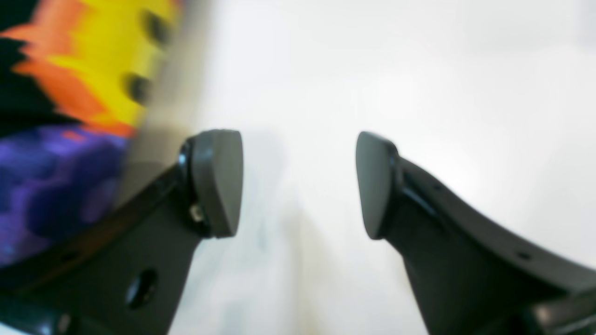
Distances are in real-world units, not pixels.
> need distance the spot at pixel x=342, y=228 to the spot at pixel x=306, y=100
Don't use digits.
eight centimetres
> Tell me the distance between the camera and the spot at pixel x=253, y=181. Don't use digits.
sixteen centimetres
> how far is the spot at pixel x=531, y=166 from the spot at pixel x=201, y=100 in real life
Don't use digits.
twenty-two centimetres
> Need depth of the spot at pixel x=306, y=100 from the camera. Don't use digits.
sixteen centimetres
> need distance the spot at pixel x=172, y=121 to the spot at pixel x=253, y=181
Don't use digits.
six centimetres
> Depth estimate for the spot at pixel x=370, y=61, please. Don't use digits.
sixteen centimetres
